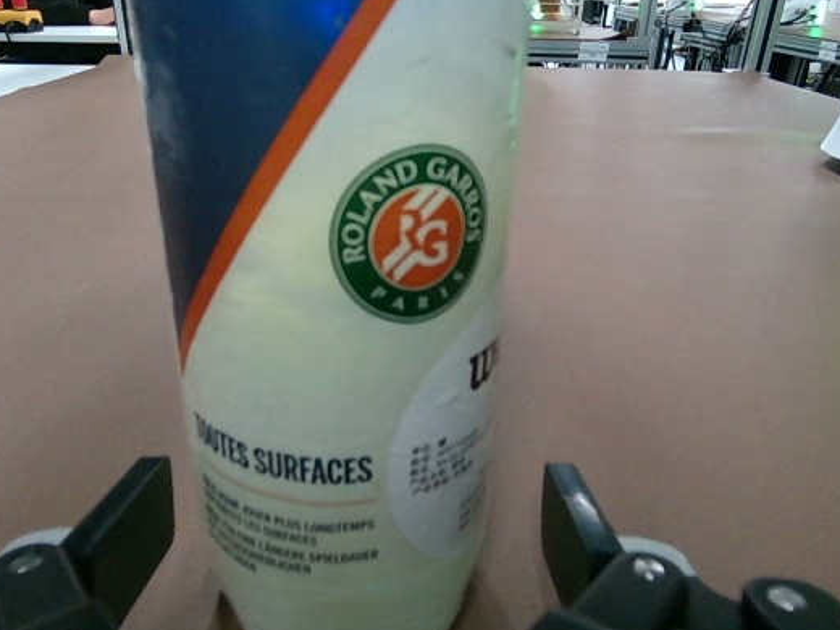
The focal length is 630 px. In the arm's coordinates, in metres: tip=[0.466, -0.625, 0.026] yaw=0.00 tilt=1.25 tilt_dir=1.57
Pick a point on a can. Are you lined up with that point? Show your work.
Can: pixel (333, 12)
Spot straight below the gripper: (360, 587)
Offset right in the picture ≈ 0.001 m
Offset up in the picture ≈ -0.032 m, ignoring height (the point only appears above the landing spot because of the viewpoint)
Picture right, in the arm's axes = (cos(yaw), sin(yaw)) = (cos(0.00), sin(0.00)) = (1.000, 0.000)
Picture up, in the arm's axes = (-sin(yaw), cos(yaw)) = (0.000, 1.000)
Move = offset right × picture right + offset up × picture up = 0.001 × (1.000, 0.000) + (-0.032) × (0.000, 1.000) = (0.001, -0.032) m
Target = tip + move = (0.466, -0.625) + (0.001, -0.032) = (0.467, -0.657) m
Distance to move = √(0.001² + (-0.032)²) = 0.032 m
Lined up (within 0.02 m)? 0.032 ≥ 0.02, so no
